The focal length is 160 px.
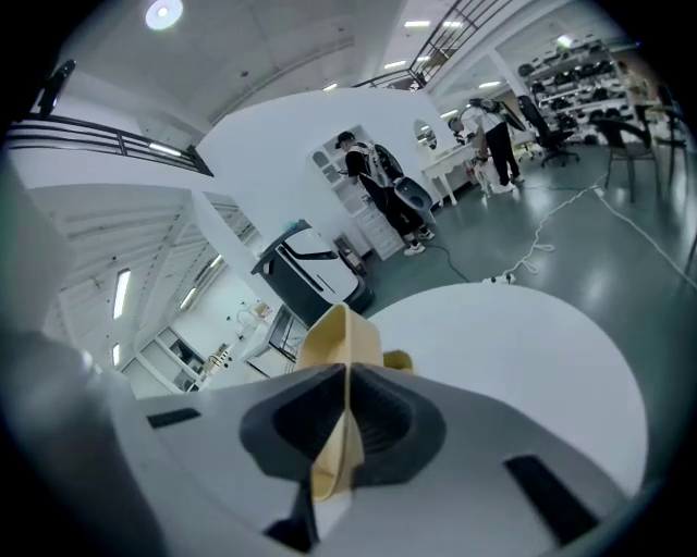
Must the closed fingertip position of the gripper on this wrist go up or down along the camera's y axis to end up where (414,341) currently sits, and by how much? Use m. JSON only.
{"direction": "down", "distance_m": 0.049}

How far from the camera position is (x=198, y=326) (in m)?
4.807

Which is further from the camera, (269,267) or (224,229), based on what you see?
(224,229)

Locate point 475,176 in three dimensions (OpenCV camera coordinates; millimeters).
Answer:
(2295, -1923, 2279)

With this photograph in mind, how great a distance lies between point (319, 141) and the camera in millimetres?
2025

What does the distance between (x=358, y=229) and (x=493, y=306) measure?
8.451 ft

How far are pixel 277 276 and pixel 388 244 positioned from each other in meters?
1.515

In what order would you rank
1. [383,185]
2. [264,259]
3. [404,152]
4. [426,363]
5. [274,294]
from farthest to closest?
[404,152] > [274,294] > [383,185] > [264,259] > [426,363]

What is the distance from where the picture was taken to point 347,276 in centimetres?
159.5

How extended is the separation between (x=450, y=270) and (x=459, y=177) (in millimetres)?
2411

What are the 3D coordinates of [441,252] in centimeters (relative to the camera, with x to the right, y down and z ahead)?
(95.5, -29.8, 157.7)

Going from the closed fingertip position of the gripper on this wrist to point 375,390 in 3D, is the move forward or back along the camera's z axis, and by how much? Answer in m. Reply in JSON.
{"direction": "back", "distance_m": 0.022}

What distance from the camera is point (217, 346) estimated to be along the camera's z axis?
15.985ft

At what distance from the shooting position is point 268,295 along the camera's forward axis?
1.899 m

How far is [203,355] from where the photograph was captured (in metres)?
4.279

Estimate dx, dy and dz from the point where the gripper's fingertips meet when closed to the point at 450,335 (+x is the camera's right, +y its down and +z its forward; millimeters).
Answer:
(161, 30, 117)

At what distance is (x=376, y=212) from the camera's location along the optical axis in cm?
205.7

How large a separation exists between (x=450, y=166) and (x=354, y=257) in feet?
7.037

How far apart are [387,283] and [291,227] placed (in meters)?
1.150

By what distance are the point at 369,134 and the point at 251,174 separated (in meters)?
1.965

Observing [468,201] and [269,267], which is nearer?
[269,267]

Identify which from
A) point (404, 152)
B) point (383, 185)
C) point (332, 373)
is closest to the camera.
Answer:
point (332, 373)

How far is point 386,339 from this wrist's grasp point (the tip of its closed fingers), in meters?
0.220

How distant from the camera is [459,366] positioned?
0.592 feet

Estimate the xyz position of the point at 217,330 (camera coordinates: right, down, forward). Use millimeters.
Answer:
(-5272, 1940, 5351)

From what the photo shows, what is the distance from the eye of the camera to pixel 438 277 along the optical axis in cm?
133.8
